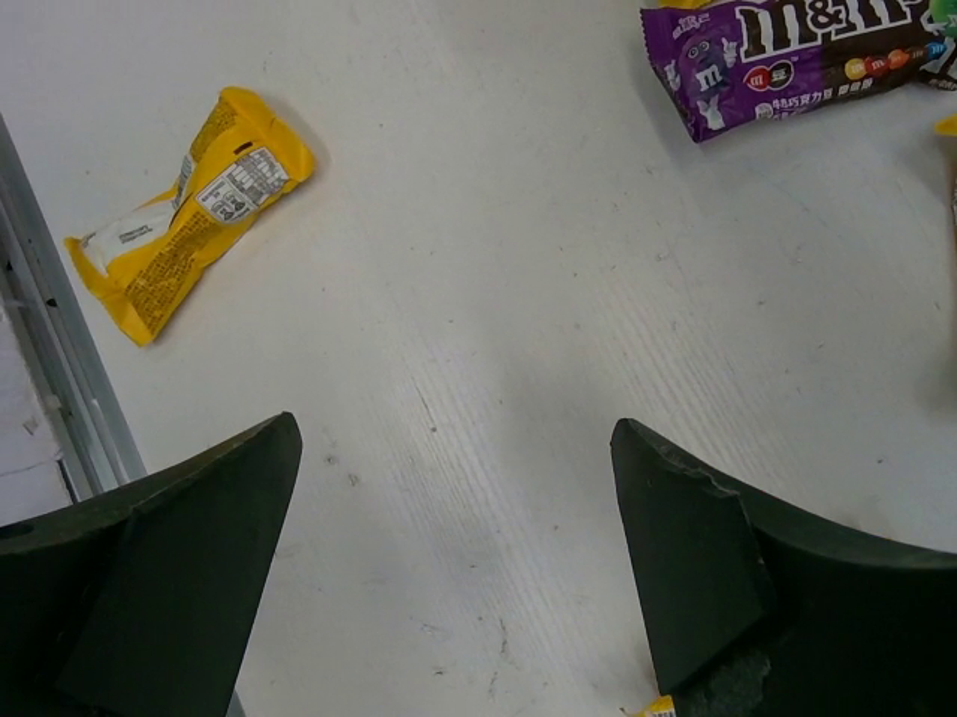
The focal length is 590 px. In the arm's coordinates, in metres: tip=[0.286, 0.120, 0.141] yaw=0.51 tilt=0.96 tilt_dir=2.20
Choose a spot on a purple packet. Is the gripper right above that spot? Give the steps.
Purple packet: at (736, 63)
Spot straight below the gripper: (510, 420)
Gap right in the image ~ 0.093 m
Gap up in the image ~ 0.144 m
Image right, in the arm's axes = (cos(yaw), sin(yaw)) = (cos(0.51), sin(0.51)) = (0.873, 0.488)
Image up, in the arm's axes = (-sin(yaw), cos(yaw)) = (-0.488, 0.873)
Move = gap right * image right + gap up * image up = 0.093 * (0.873, 0.488) + 0.144 * (-0.488, 0.873) = (0.011, 0.171) m
Goal = tip + move = (0.286, 0.120) + (0.011, 0.171) = (0.297, 0.291) m
Length of the move = sqrt(0.011**2 + 0.171**2) = 0.171 m
Lined up (within 0.02 m)? 0.171 >= 0.02, so no
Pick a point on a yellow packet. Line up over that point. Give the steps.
Yellow packet: at (141, 265)
Spot straight below the gripper: (510, 420)
Gap right in the image ~ -0.182 m
Gap up in the image ~ 0.073 m
Image right, in the arm's axes = (cos(yaw), sin(yaw)) = (cos(0.51), sin(0.51)) = (0.873, 0.488)
Image up, in the arm's axes = (-sin(yaw), cos(yaw)) = (-0.488, 0.873)
Move = gap right * image right + gap up * image up = -0.182 * (0.873, 0.488) + 0.073 * (-0.488, 0.873) = (-0.195, -0.025) m
Goal = tip + move = (0.286, 0.120) + (-0.195, -0.025) = (0.091, 0.095) m
Length of the move = sqrt((-0.195)**2 + (-0.025)**2) = 0.197 m
Lined up already (within 0.02 m)? 0.197 >= 0.02, so no
